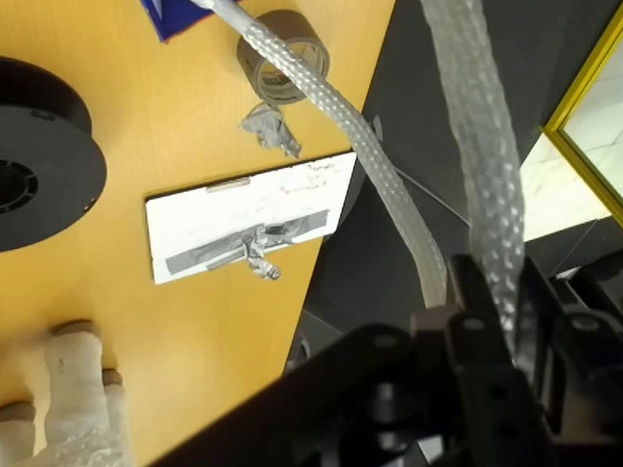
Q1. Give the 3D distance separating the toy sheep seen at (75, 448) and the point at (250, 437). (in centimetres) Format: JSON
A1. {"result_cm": 78.6}

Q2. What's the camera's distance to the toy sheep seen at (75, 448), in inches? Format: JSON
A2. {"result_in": 31.4}

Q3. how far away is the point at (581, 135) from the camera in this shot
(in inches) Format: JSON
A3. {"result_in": 138.9}

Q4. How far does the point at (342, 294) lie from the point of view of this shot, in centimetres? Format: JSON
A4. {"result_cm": 119.0}

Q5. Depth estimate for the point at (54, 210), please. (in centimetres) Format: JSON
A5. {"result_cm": 65.8}

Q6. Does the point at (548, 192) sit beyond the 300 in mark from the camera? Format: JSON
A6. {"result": false}

